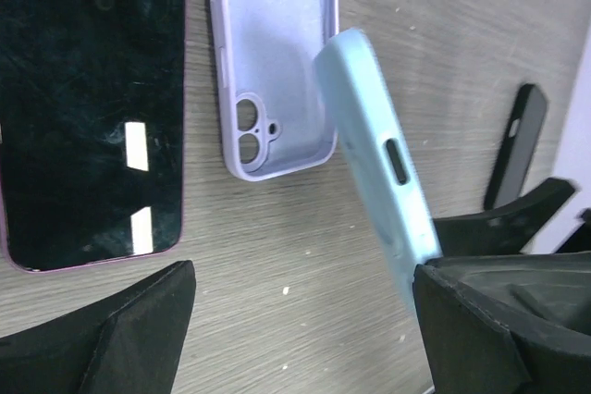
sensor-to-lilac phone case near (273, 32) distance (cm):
21
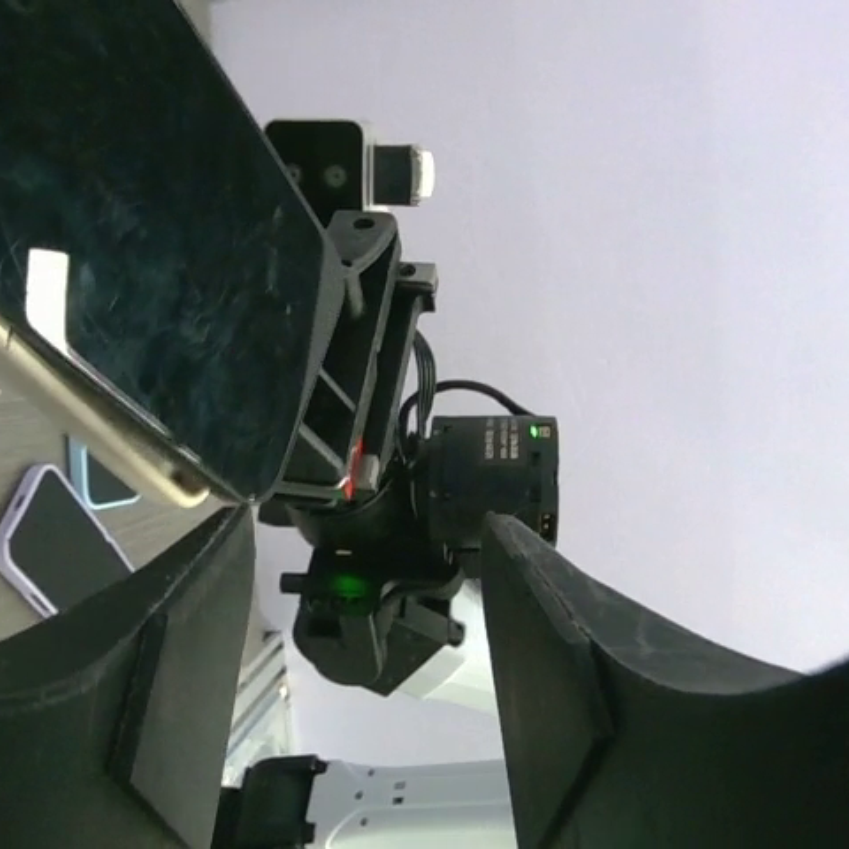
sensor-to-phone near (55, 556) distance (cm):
49
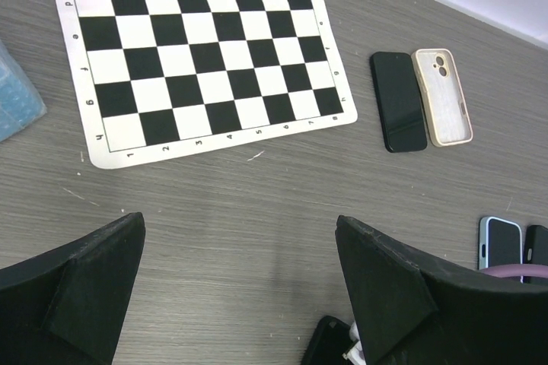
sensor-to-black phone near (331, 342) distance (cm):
38
